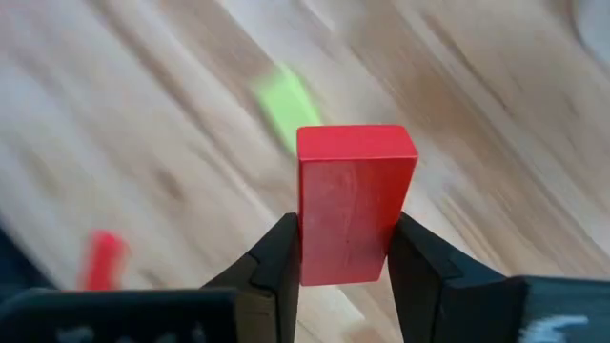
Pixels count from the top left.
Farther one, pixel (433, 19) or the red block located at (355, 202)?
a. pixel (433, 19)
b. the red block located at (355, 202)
a. pixel (433, 19)
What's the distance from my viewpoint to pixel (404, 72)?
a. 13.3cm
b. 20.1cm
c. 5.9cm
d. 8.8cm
b. 20.1cm
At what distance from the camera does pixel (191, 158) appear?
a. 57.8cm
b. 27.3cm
b. 27.3cm
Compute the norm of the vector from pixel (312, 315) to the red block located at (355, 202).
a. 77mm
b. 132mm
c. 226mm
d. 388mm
c. 226mm
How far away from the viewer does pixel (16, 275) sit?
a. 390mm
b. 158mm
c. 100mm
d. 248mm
a. 390mm
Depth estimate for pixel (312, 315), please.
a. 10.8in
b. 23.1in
a. 10.8in
